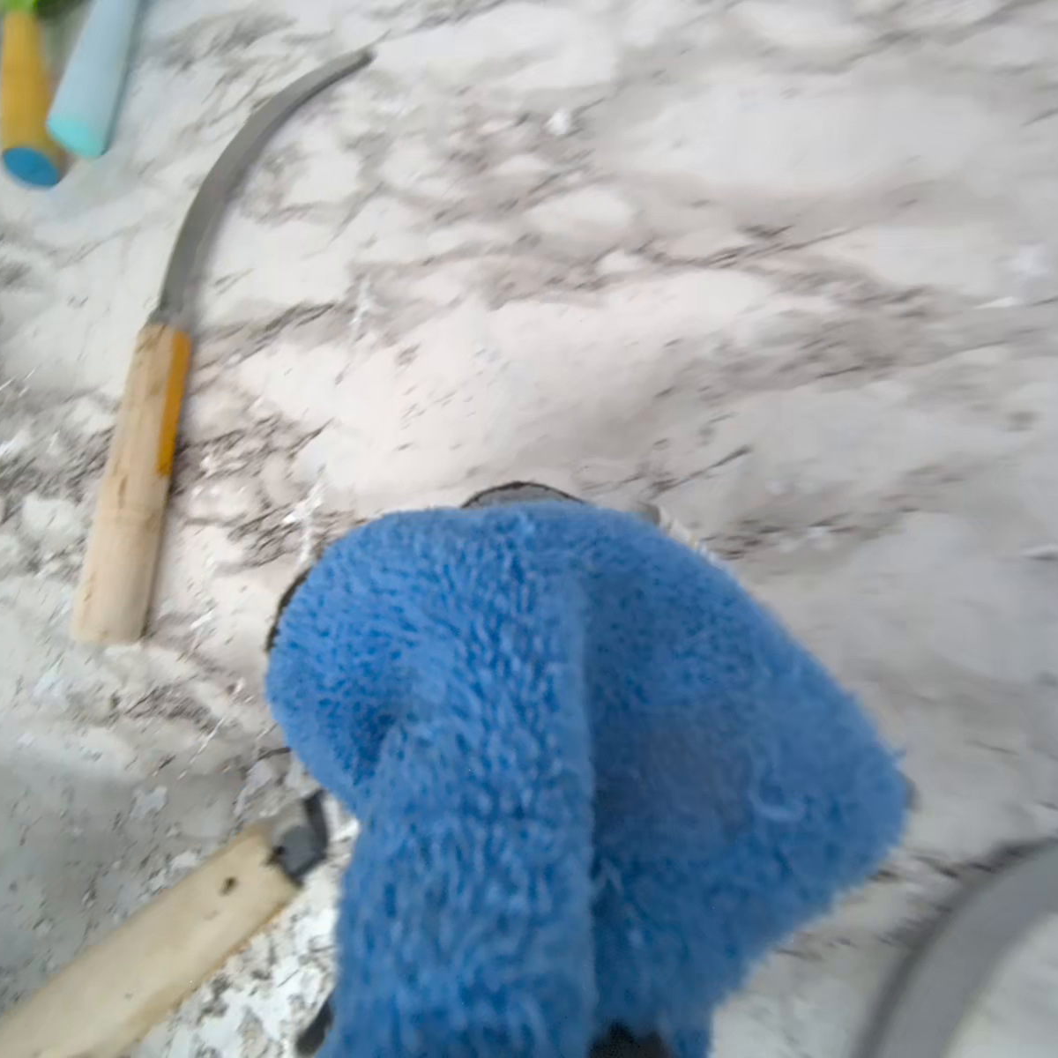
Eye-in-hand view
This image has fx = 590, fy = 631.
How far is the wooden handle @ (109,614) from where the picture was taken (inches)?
8.7 inches
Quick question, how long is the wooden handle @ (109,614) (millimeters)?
126 millimeters
